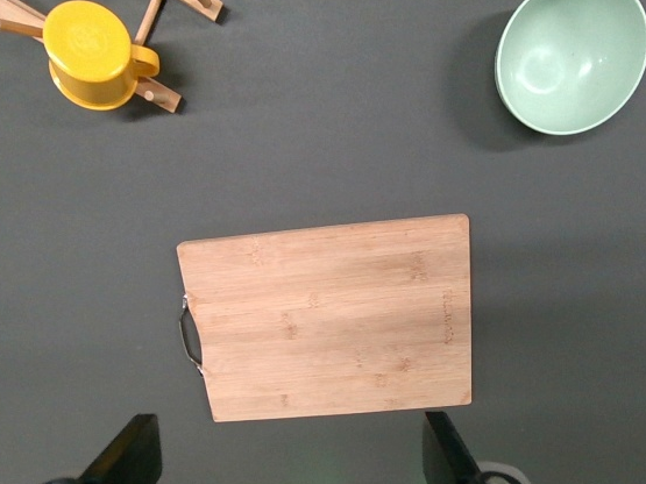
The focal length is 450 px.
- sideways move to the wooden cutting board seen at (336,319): right by 3 cm
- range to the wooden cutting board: 53 cm
